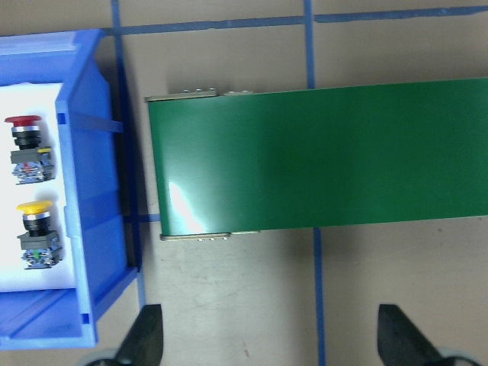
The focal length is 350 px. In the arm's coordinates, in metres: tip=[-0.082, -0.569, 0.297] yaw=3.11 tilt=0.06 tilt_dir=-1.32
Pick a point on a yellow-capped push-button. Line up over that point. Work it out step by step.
Yellow-capped push-button: pixel (34, 207)
Spot straight below the gripper: (262, 223)
Error right in the image ~ -0.263 m
Error up in the image ~ 0.021 m
Image right, in the arm's axes = (cos(yaw), sin(yaw)) = (cos(3.11), sin(3.11)) = (-1.000, 0.032)
Image up, in the arm's axes = (-sin(yaw), cos(yaw)) = (-0.032, -1.000)
Move = error right * image right + error up * image up = -0.263 * (-1.000, 0.032) + 0.021 * (-0.032, -1.000) = (0.262, -0.029) m
Target = tip + move = (-0.082, -0.569) + (0.262, -0.029) = (0.180, -0.598) m
Length of the move = sqrt(0.262**2 + (-0.029)**2) = 0.264 m
Lined up before moving (within 0.02 m)? 0.264 >= 0.02, so no
